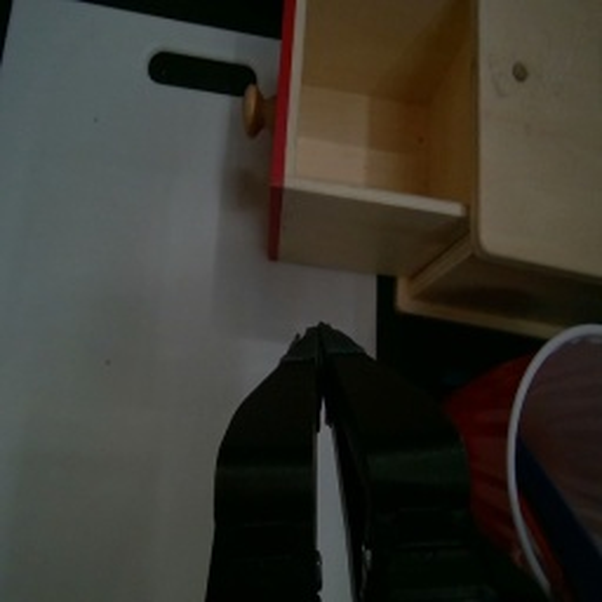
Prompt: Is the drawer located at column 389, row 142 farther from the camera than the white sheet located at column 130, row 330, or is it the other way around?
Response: drawer

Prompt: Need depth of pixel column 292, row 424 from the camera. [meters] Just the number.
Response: 0.081

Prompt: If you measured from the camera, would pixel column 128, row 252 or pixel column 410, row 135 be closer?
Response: pixel column 128, row 252

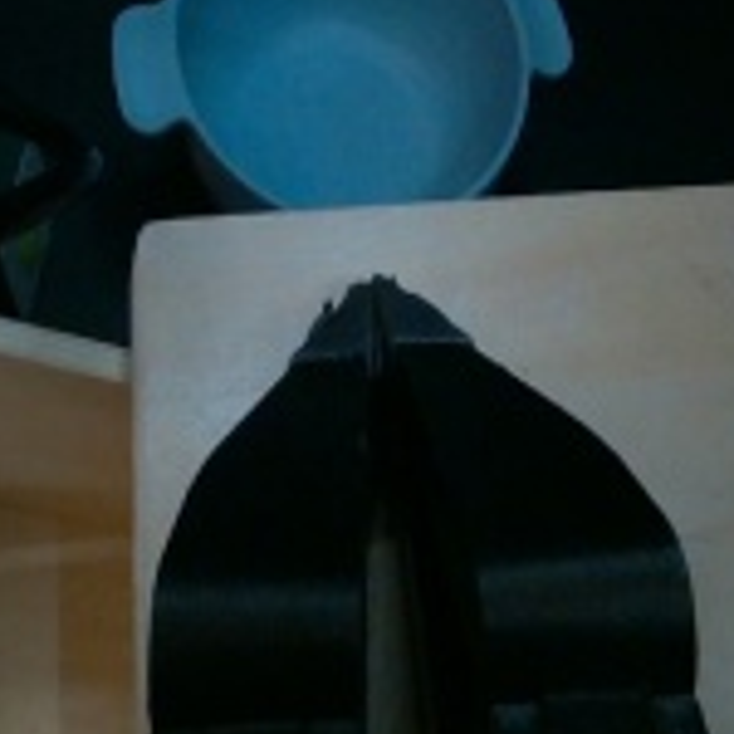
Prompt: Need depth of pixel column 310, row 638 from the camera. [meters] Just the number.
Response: 0.073

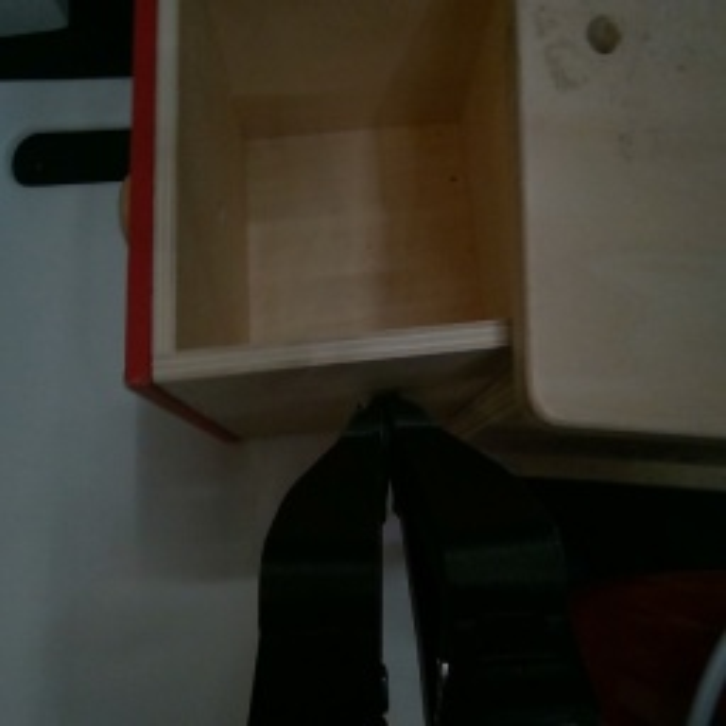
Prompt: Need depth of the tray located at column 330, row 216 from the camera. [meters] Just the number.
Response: 0.206

